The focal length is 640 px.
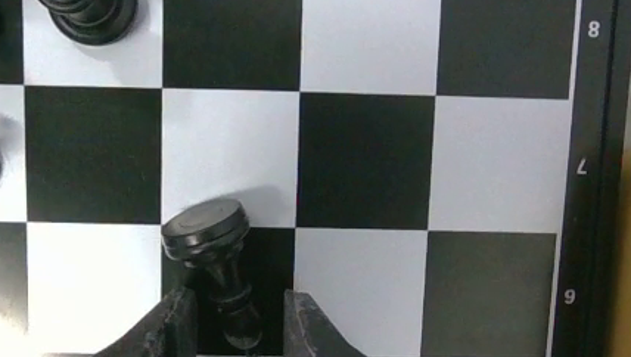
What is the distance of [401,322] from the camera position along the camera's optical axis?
0.16 m

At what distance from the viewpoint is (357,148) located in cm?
15.2

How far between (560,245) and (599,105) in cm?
3.4

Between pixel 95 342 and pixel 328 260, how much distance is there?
0.06m

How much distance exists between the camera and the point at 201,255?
5.40 inches

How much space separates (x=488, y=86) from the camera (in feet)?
0.51

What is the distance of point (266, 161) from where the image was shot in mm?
150

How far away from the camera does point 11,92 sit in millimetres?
143

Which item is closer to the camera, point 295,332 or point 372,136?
point 295,332

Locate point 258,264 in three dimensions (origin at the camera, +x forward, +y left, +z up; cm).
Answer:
(15.1, 1.4, -2.1)

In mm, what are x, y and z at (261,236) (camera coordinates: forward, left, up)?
(151, 13, -14)

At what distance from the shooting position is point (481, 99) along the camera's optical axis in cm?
15.4

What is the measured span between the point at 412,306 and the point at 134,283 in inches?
2.64

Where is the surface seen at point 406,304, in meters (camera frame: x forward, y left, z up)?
(0.156, -0.022, -0.031)

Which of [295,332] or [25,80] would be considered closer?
[295,332]

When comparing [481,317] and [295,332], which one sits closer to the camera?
[295,332]

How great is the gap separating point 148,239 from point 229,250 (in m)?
0.02

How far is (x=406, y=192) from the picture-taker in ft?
0.51

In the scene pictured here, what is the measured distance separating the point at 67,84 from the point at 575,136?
0.392 ft

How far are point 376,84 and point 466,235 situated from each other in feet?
0.14

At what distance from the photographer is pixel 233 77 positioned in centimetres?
14.8
